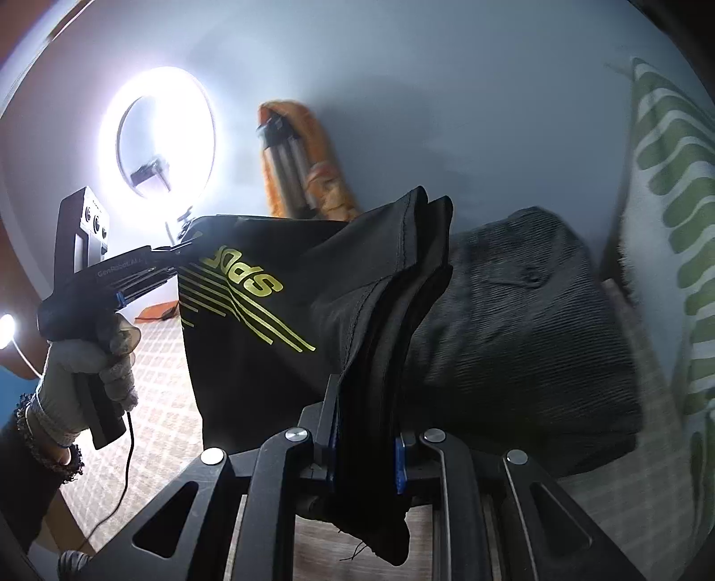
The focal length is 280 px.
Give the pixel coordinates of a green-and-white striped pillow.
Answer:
[670,188]

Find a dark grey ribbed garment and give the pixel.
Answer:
(527, 322)

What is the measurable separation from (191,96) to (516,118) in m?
0.449

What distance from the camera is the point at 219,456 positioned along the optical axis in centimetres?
6.4

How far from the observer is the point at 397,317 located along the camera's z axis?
10.5 centimetres

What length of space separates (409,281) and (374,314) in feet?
0.078

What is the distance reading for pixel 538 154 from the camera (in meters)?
0.280

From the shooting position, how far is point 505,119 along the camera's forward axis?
0.260m

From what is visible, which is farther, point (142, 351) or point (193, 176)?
point (142, 351)

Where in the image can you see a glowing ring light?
(156, 130)

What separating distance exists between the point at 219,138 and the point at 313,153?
0.167 meters

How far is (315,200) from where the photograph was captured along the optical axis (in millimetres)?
315

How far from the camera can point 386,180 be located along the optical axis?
0.353 metres

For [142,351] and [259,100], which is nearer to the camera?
[259,100]

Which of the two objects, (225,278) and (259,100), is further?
(259,100)

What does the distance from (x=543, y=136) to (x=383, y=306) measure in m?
0.361

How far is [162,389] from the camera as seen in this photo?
395 mm

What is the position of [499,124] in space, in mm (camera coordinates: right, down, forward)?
(178, -234, 266)

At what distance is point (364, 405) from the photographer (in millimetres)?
91

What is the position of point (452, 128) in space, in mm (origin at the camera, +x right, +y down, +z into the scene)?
(116, -225, 287)
